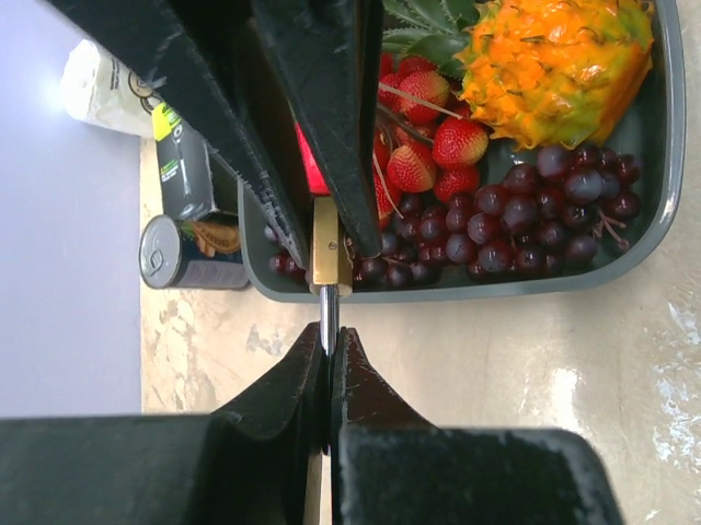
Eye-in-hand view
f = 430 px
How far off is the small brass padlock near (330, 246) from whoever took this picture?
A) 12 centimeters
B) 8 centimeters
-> A)
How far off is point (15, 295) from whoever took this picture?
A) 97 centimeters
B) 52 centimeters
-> B)
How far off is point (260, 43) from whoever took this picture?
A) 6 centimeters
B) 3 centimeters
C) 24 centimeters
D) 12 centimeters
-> D)
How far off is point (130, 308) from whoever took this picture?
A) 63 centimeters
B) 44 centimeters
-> A)
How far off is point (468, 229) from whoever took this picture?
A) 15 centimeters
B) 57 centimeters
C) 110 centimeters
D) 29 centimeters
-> D)
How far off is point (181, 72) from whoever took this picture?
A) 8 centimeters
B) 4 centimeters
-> A)
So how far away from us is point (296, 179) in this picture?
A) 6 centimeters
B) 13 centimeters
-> B)
